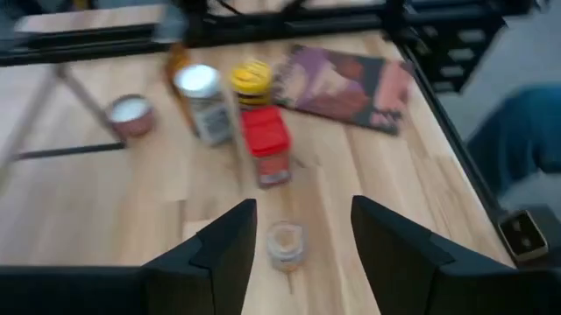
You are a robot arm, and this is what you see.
I'd like the distance from the camera to the spot at column 226, row 291. (in centimeters)
6.8 centimeters
how far between the spot at column 520, row 215 and the spot at column 36, row 38
(in centimeters)
81.9 centimeters
For the log: distance between the spot at column 226, row 291 and the spot at column 314, row 132, in centimeters?
36.1 centimeters
Can you tell how far the spot at column 36, row 38 is from the camera, in centimeters?
54.4 centimeters
Roughly how far is the spot at column 52, row 38 from the spot at column 20, row 123 in the actual scene, in centimeters?
42.2 centimeters
From this vantage point, how far off is the spot at column 314, row 132, in centimeters?
41.6 centimeters
Work out how far the spot at column 520, row 215 is from the camera's viewpoint. (in centimeters)
28.9 centimeters
Need the camera-distance difference: the spot at column 456, row 178 minus the spot at column 20, row 123. (in centimeters)
11.7 centimeters
